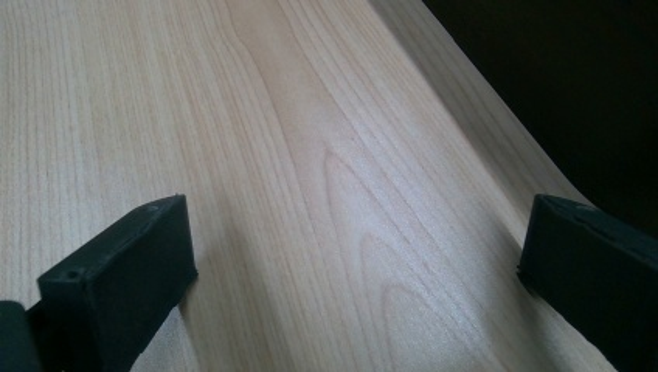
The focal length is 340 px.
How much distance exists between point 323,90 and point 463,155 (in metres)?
0.055

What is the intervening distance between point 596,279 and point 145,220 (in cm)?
8.9

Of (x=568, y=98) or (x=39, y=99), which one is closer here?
(x=568, y=98)

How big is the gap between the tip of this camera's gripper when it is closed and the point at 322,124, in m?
0.031

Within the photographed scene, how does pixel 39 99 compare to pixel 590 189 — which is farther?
pixel 39 99

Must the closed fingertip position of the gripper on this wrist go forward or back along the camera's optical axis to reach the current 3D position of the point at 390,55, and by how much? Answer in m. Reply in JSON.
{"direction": "forward", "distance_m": 0.021}

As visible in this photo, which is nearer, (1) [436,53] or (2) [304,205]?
(2) [304,205]

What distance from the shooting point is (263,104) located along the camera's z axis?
12.3 centimetres

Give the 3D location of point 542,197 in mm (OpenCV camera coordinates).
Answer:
(48, 3, 76)

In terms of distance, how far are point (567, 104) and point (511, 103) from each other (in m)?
0.021

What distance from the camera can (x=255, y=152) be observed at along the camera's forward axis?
0.373 feet

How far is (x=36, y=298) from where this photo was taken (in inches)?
3.60

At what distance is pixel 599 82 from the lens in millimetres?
88

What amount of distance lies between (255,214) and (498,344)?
0.076m

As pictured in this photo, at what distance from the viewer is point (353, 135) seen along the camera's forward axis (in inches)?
4.58

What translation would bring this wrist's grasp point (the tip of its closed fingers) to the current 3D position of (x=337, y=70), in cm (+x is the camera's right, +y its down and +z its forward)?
(-0.5, -5.1, 1.7)

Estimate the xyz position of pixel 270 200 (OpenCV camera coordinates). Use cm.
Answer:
(-1.8, 0.5, 10.6)

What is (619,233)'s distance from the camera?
6.2 cm

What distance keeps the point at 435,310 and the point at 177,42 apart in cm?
13.8

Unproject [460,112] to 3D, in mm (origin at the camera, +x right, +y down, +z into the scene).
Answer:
(47, -26, 120)

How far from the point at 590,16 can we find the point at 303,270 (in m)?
0.100

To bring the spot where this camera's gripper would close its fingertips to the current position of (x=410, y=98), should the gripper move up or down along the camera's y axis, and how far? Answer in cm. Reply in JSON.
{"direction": "up", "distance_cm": 3.8}

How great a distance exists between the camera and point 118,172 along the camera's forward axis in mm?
111

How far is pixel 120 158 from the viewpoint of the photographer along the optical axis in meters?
0.113

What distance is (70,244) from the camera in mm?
100
